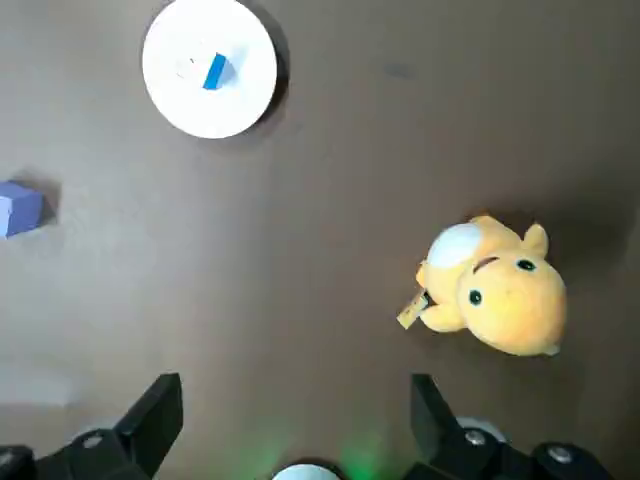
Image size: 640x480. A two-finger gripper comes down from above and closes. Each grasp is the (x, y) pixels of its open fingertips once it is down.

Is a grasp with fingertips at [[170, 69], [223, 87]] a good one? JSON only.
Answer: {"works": true}

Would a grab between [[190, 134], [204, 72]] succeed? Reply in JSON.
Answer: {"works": false, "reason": "finger_hits_object"}

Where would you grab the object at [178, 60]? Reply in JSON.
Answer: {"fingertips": [[190, 94], [211, 37]]}

